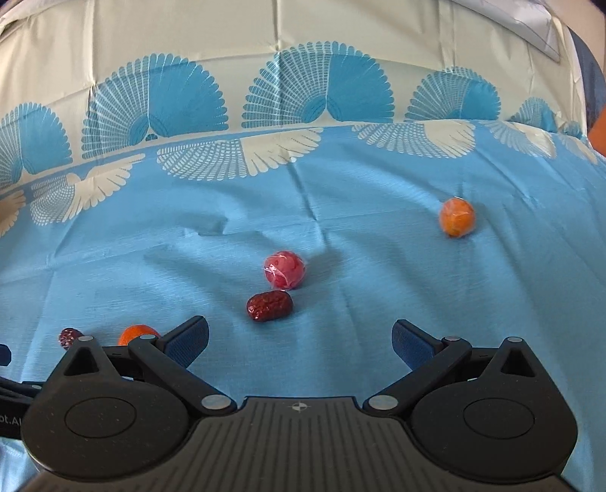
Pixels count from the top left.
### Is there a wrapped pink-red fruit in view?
Yep.

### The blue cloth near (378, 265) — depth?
0.233 meters from the camera.

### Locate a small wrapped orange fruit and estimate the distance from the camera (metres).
(456, 217), 0.242 meters

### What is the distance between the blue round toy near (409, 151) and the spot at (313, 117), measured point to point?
I don't see the blue round toy anywhere in the frame.

